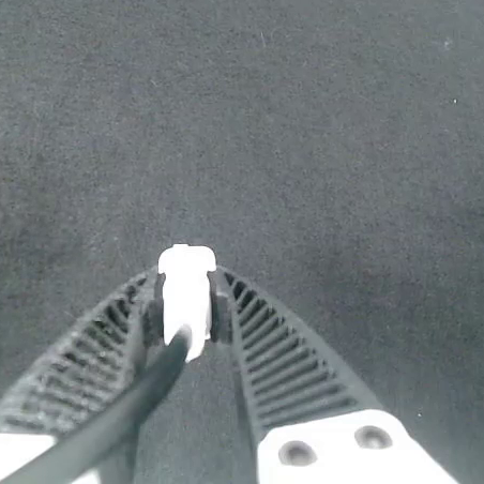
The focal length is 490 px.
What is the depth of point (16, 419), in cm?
8.0
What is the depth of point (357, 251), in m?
0.220
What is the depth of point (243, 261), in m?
0.217
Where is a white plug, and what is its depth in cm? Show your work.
Position in the image: (186, 261)
Opposite edges: (164, 303), (210, 303)
Apparent size = 210 - 164 = 46 px
True size ≈ 1.1 cm
Distance = focal length · true size / apparent size = 490 · 1.1 / 46 = 11.7 cm
